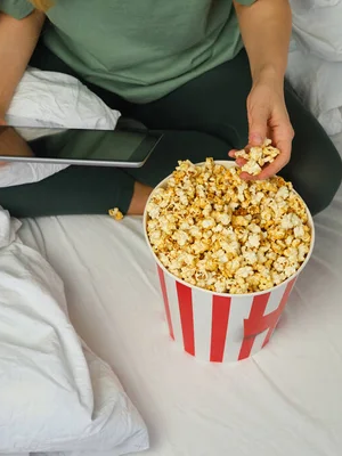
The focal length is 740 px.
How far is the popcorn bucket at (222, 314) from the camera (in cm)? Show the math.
Edge pixels: (165, 178), (244, 359)
Actual size ≈ 22.9 cm
Apparent size = √((244 - 165)² + (359 - 178)²) = 197 px
Distance from the camera = focal length × actual size / apparent size = 740 × 22.9 / 197 = 86.0 cm
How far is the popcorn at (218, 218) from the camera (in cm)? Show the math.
Edge pixels: (145, 227), (312, 227)
Actual size ≈ 18.3 cm
Apparent size = 312 - 145 = 167 px
Distance from the camera = focal length × actual size / apparent size = 740 × 18.3 / 167 = 81.1 cm
